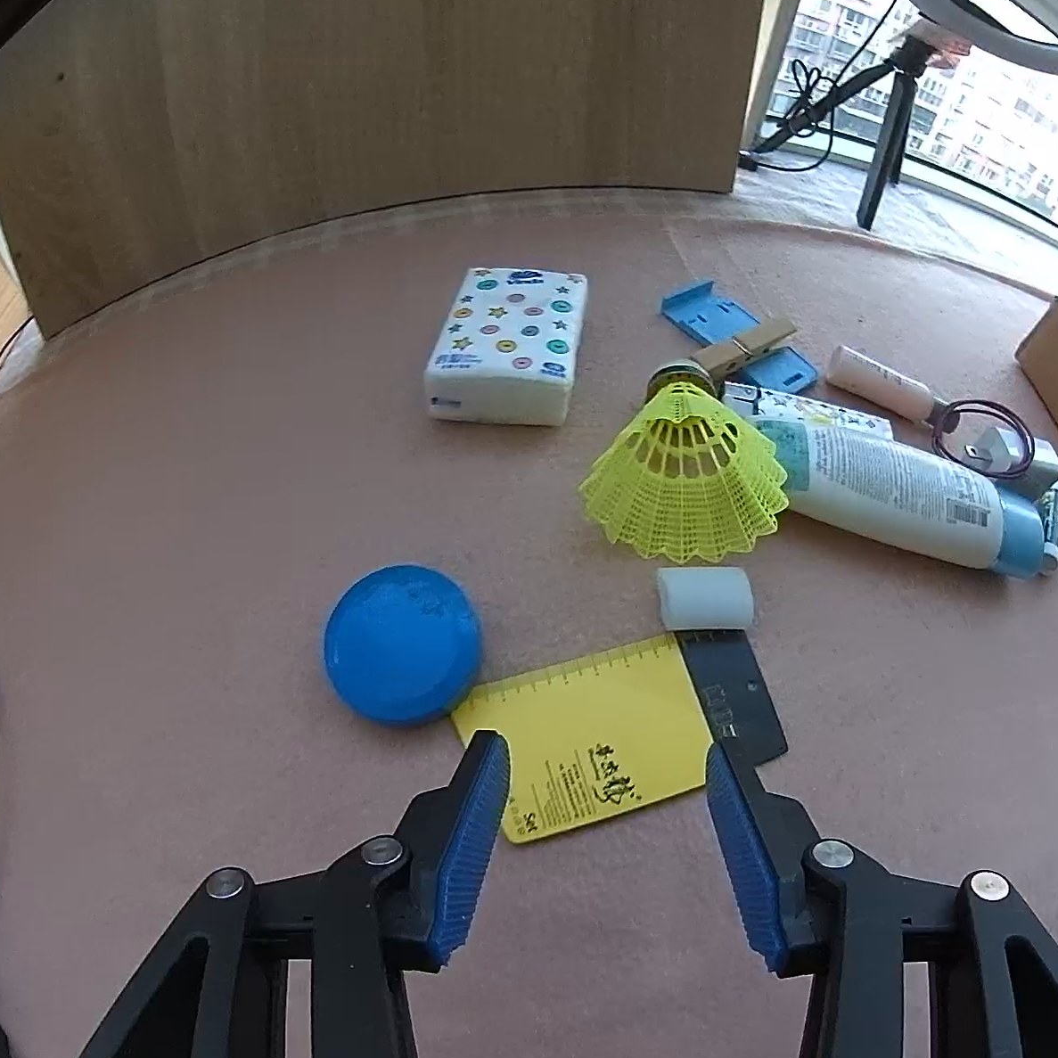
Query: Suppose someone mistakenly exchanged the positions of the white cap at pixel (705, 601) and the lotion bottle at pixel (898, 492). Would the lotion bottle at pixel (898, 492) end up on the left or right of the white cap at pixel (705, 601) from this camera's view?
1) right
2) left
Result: 2) left
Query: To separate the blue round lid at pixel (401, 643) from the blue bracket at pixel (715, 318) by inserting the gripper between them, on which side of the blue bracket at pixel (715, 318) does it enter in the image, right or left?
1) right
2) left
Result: 2) left
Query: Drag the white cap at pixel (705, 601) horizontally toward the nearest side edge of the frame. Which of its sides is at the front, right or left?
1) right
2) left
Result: 1) right
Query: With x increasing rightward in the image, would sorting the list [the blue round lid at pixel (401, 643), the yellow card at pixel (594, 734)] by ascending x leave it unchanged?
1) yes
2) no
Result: 1) yes
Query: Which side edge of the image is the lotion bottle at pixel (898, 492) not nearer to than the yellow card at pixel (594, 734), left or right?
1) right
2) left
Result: 2) left
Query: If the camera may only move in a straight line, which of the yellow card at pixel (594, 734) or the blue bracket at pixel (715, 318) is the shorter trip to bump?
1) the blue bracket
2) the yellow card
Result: 2) the yellow card
